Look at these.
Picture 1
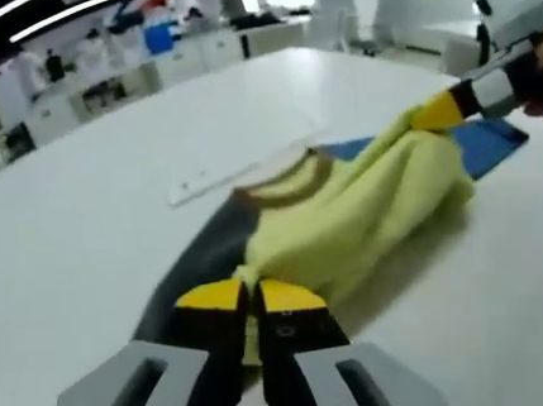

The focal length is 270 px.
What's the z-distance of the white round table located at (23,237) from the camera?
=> 11.5 inches
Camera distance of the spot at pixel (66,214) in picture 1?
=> 12.9 inches
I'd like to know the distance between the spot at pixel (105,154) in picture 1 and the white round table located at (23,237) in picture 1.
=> 9.6 inches
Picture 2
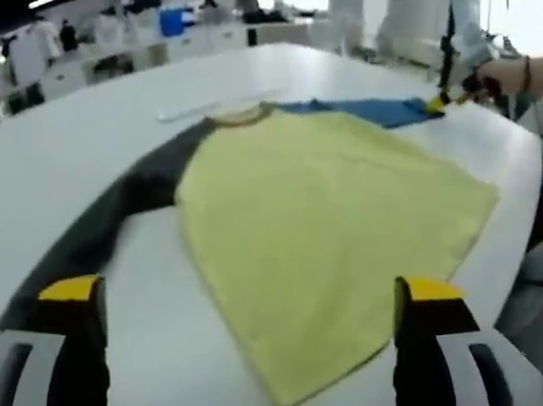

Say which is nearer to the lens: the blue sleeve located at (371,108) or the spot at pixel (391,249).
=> the spot at pixel (391,249)
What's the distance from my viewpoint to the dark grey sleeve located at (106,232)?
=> 9.8 inches
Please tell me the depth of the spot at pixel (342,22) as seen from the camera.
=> 87.2 inches
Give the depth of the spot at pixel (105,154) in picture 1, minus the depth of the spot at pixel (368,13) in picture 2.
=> -109.4 inches
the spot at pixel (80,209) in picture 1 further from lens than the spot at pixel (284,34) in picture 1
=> nope
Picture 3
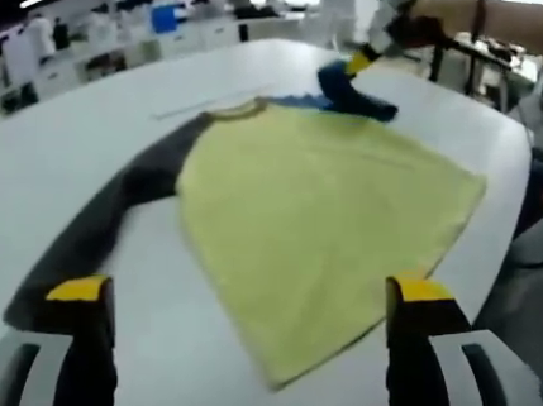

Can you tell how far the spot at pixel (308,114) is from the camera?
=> 18.1 inches
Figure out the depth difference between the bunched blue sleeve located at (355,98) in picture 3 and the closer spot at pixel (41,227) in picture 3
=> 6.7 inches
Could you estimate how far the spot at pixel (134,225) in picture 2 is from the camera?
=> 10.7 inches
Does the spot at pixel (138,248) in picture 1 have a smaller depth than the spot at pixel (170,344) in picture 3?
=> nope
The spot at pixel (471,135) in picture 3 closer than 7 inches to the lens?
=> nope
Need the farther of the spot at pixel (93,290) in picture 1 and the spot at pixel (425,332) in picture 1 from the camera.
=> the spot at pixel (93,290) in picture 1
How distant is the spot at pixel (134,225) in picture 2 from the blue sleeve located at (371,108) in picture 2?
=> 18.8 inches
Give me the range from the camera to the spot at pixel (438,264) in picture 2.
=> 8.8 inches
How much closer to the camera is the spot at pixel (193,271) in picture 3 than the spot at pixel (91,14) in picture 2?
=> 138.1 inches
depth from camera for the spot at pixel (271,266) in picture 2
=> 9.3 inches
